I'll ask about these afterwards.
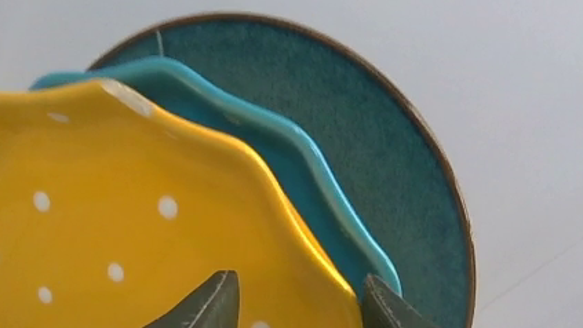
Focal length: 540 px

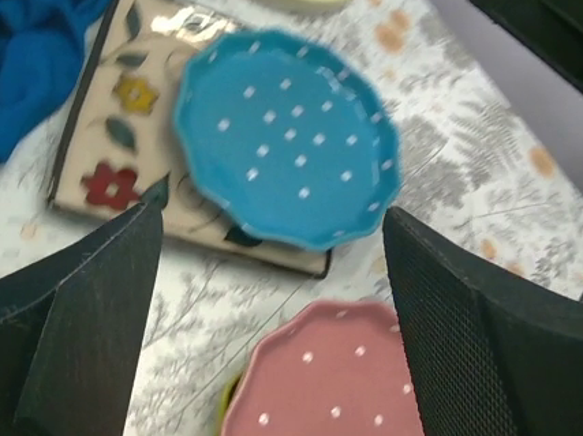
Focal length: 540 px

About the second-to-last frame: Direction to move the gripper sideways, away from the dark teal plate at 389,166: left.
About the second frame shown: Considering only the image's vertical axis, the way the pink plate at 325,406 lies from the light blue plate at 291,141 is down.
